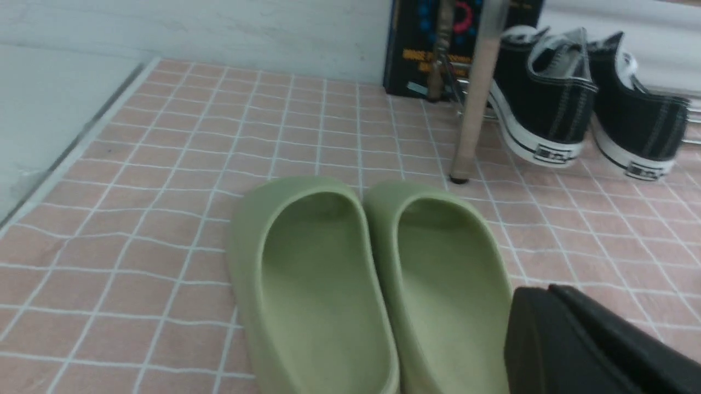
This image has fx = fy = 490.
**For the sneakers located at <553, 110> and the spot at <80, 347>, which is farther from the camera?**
sneakers located at <553, 110>

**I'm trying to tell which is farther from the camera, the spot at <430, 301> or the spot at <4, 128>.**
spot at <4, 128>

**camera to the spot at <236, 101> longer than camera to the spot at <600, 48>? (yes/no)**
Yes

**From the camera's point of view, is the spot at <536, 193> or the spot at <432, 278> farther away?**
spot at <536, 193>

